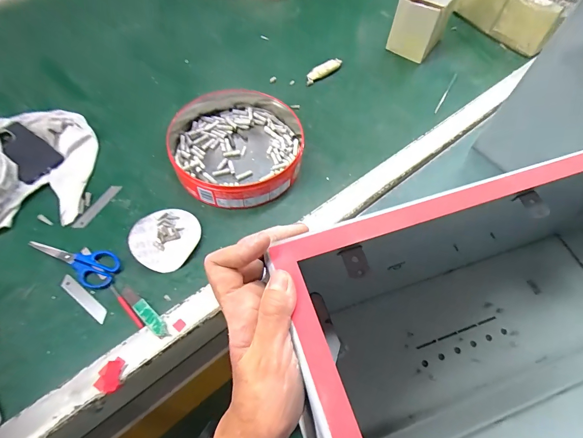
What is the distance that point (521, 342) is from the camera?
498mm

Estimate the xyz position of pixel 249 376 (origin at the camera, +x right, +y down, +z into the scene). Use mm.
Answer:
(-24, 90, 190)

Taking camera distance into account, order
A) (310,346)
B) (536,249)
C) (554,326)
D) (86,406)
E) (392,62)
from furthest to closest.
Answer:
(392,62) → (536,249) → (554,326) → (86,406) → (310,346)

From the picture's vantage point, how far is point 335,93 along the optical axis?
0.745 metres

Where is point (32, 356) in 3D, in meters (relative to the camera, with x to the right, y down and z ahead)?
(-0.362, 0.191, 0.463)

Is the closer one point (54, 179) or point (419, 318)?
point (419, 318)

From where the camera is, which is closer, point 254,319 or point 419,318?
point 254,319

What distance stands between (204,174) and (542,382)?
2.049 ft

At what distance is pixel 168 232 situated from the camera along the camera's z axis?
56.8cm

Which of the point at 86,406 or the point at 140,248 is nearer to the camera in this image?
the point at 86,406

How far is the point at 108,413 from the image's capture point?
0.486 m

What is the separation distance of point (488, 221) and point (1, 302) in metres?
0.767

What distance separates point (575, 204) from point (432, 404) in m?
0.359

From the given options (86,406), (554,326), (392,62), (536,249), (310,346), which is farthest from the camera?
(392,62)

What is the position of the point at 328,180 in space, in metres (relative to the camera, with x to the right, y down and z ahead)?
(0.072, -0.075, 0.642)

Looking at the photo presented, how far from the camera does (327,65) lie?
78.2cm

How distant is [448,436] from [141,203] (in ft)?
1.938

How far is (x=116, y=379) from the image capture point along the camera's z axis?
44.5cm

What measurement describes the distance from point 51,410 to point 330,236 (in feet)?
1.483

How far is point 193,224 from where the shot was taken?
0.582 metres

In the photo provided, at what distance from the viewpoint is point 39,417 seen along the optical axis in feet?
1.391

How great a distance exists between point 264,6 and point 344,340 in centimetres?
90.3

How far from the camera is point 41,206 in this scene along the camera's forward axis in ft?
1.925
